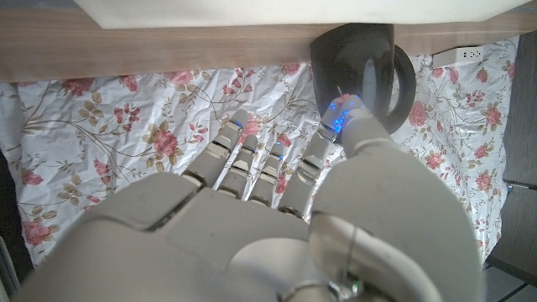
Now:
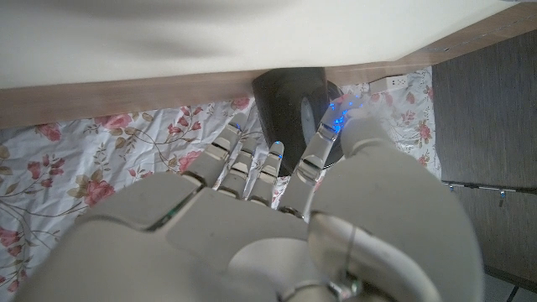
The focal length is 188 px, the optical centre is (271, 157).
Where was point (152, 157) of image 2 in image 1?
[208, 114]
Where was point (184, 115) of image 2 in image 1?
[237, 77]
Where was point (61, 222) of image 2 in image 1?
[137, 162]
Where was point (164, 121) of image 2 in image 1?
[219, 81]
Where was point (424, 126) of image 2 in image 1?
[494, 110]
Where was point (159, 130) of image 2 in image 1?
[215, 89]
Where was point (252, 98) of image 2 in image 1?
[303, 63]
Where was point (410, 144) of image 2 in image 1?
[472, 130]
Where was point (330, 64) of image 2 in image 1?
[405, 20]
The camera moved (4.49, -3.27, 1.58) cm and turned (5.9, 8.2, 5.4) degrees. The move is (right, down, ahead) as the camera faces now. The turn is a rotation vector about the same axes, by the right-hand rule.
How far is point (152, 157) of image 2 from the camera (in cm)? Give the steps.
Same point in image 1: (208, 114)
Lens distortion: small
Without the rotation = (208, 114) rotated by (-5.9, -8.2, -5.4) degrees = (175, 140)
Disparity in x = 175 - 152 = 23 px
Pixels from centre = 175 - 271 = -96 px
Depth = (focal length * move right - pixels from centre * move ahead) / disparity = (188 * 4.49 - (-96) * 1.58) / 23 = (844.12 - (-151.68)) / 23 = 995.8 / 23 = 43.3 cm
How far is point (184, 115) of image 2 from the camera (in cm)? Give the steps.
Same point in image 1: (237, 77)
Lens distortion: small, but non-square pixels can throw off triangulation
Depth ≈ 46.3 cm
